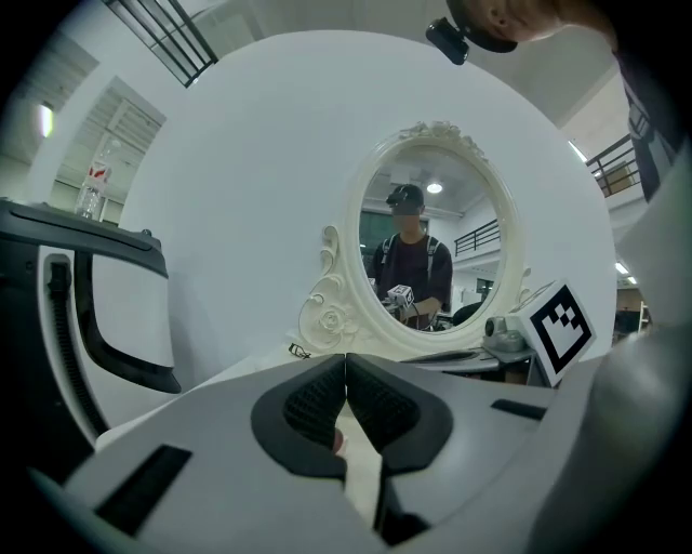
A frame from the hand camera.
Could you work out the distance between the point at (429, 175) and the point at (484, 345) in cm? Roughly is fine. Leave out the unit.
49

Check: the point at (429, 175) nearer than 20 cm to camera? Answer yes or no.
No.

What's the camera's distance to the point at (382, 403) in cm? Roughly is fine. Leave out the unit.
7

